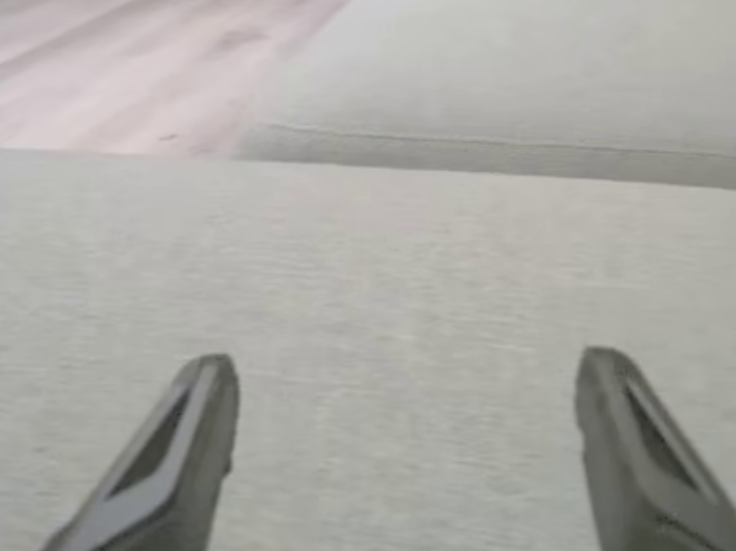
Q1. Which sits closer to the camera, the point at <254, 252> or the point at <43, 441>, in this frame?
A: the point at <254, 252>
B: the point at <43, 441>
A1. B: the point at <43, 441>

Q2. Which sits closer to the camera, the point at <490, 128> or the point at <635, 248>, in this frame?
A: the point at <635, 248>
B: the point at <490, 128>
A2. A: the point at <635, 248>

Q3. Which sits closer to the camera, the point at <647, 47> or the point at <33, 410>, in this frame?
A: the point at <647, 47>
B: the point at <33, 410>
A3. B: the point at <33, 410>

Q4. What's the camera's distance to the point at <655, 157>?
A: 12 centimetres
B: 26 centimetres
C: 56 centimetres
A4. C: 56 centimetres

Q5. Based on this photo, what's the distance between the point at <635, 248> and the point at <43, 441>?
A: 48 centimetres
B: 23 centimetres
C: 11 centimetres
A5. B: 23 centimetres

